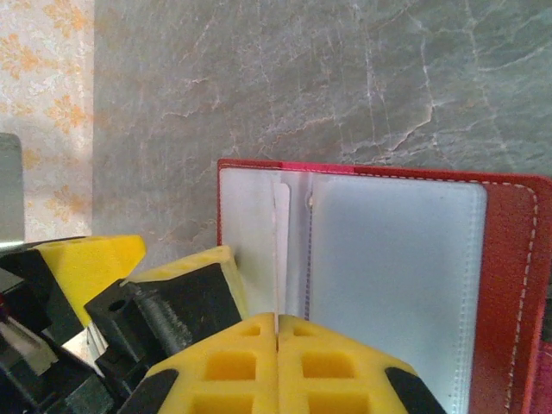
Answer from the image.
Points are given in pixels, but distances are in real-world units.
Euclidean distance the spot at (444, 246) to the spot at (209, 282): 9 cm
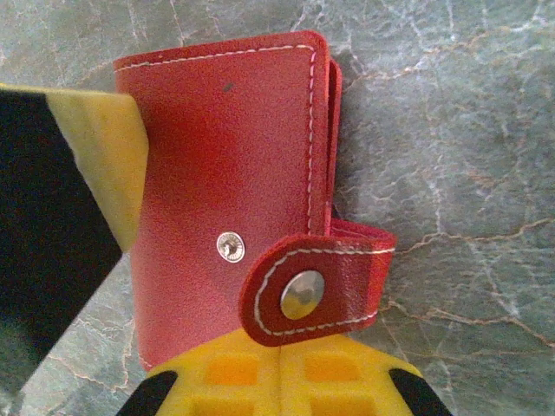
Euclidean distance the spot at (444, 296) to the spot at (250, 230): 5 cm
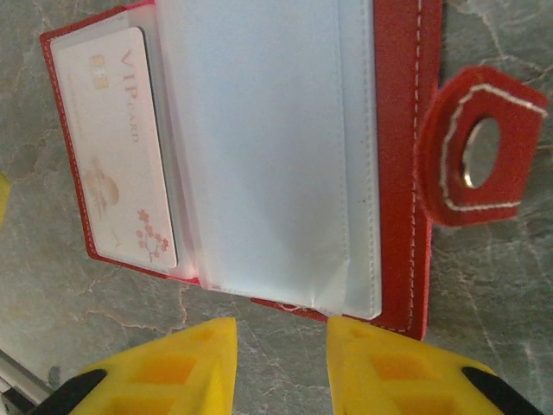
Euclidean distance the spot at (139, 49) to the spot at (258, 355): 12 cm
